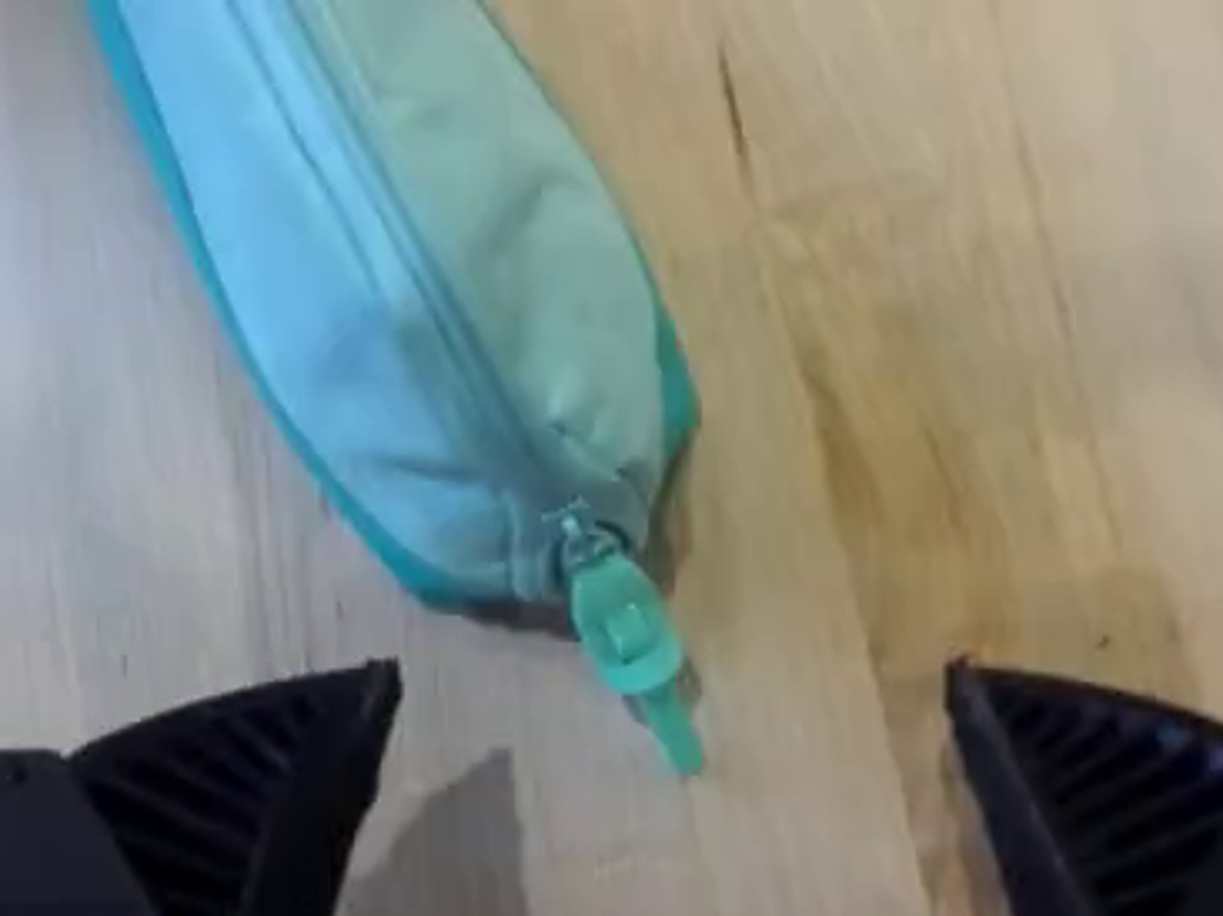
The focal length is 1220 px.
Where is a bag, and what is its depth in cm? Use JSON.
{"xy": [416, 272], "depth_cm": 19.8}
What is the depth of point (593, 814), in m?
0.267
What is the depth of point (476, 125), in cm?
22.2
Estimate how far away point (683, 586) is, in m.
0.276
